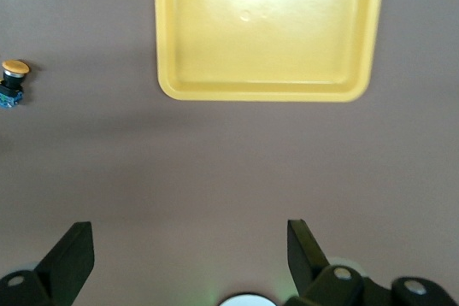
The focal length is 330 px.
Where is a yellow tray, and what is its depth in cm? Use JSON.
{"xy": [267, 2], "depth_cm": 51.3}
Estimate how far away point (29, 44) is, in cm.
54.1
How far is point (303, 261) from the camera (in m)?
0.121
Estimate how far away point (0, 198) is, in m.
0.625
